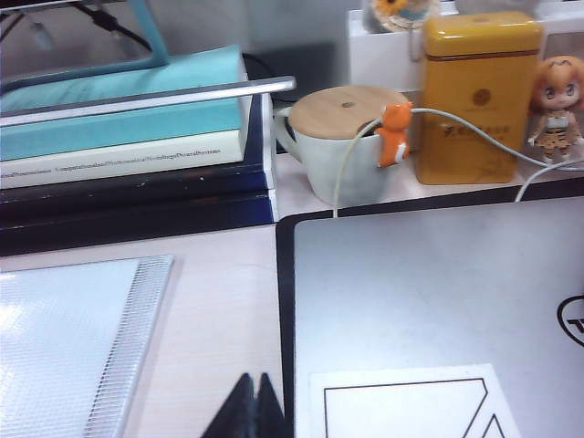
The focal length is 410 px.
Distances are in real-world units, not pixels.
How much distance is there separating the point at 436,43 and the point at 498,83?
5.9 centimetres

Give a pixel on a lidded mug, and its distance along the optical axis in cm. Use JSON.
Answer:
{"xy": [341, 151], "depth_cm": 32.9}

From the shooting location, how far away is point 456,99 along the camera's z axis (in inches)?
13.47

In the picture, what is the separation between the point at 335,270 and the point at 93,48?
400mm

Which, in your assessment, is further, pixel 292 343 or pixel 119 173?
pixel 119 173

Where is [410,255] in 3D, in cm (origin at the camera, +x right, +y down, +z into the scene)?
(7.5, 2.5, 27.7)

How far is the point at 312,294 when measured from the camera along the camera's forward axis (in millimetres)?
257

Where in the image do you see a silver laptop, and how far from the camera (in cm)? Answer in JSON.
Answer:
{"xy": [437, 300], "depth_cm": 24.3}

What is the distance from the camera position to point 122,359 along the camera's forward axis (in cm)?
26.3

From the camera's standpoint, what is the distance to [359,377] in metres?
0.21

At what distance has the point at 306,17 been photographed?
538 mm

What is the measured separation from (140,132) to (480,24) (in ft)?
0.95

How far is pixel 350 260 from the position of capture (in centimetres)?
27.8

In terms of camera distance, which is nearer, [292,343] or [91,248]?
[292,343]

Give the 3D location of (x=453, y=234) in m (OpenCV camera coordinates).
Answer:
(0.109, 0.012, 0.289)

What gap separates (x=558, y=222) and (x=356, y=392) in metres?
0.19

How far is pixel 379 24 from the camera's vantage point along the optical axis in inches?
15.21

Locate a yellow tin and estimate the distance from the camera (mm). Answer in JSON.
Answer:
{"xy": [474, 96], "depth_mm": 338}

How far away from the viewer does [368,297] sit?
9.86 inches

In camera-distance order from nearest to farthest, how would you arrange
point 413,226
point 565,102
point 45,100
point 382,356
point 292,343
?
point 382,356 → point 292,343 → point 413,226 → point 565,102 → point 45,100
